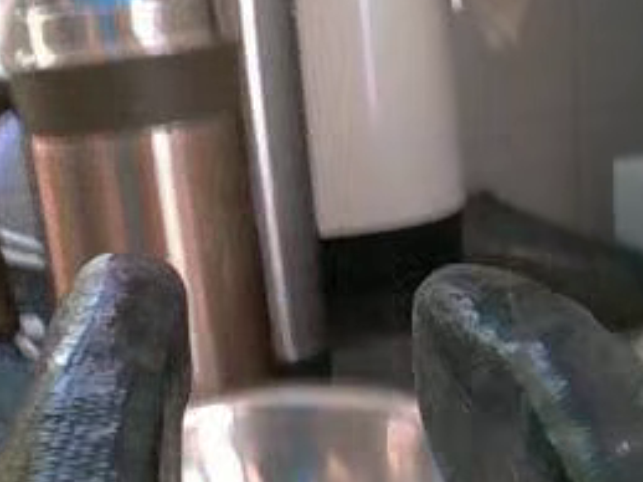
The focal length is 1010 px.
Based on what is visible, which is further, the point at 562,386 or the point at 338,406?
the point at 338,406

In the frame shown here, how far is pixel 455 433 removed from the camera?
91 mm

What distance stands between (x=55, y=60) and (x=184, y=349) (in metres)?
0.248

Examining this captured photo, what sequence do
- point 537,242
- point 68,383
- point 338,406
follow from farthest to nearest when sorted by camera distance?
point 537,242
point 338,406
point 68,383

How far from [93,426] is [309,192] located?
34.4 cm

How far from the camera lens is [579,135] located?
706mm

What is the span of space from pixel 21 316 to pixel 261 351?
11.3 centimetres

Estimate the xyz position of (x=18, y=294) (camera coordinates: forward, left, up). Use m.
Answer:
(0.409, 0.129, -0.023)

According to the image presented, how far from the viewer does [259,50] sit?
37.7 cm

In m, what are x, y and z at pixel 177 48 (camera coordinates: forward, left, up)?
(0.312, 0.046, 0.062)

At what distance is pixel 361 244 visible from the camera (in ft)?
1.740

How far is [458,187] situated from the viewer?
56.6 cm

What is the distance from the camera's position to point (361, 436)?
0.905 feet

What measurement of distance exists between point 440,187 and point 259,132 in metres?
0.195

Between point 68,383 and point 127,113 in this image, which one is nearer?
point 68,383

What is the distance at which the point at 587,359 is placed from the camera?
0.256ft

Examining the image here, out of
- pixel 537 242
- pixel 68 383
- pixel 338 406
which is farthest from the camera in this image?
pixel 537 242

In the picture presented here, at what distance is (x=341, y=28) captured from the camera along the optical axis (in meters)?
0.501

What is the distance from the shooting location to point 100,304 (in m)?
0.085

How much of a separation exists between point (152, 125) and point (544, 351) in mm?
248

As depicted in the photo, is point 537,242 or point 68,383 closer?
point 68,383

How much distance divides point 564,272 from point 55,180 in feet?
0.978

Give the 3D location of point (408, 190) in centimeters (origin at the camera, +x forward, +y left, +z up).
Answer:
(53.7, -4.5, 2.7)
